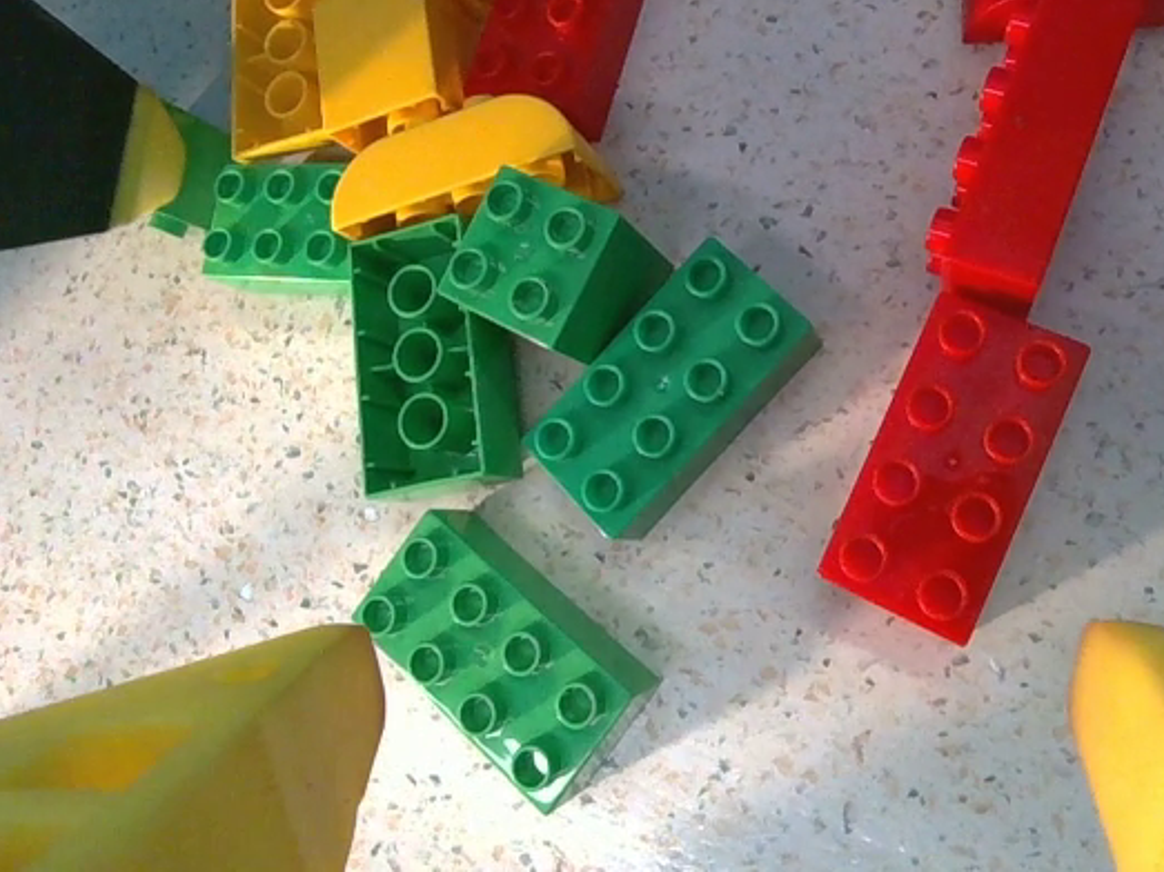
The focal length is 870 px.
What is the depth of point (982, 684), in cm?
17.9
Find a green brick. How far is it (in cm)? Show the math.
Position in the image: (537, 684)
Endpoints: (394, 560), (607, 751)
Apparent size = √((607 - 394)² + (751 - 560)²) = 286 px
Actual size ≈ 6.2 cm
Distance = focal length × actual size / apparent size = 870 × 6.2 / 286 = 18.9 cm
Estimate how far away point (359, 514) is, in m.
0.22
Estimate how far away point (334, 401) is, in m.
0.23
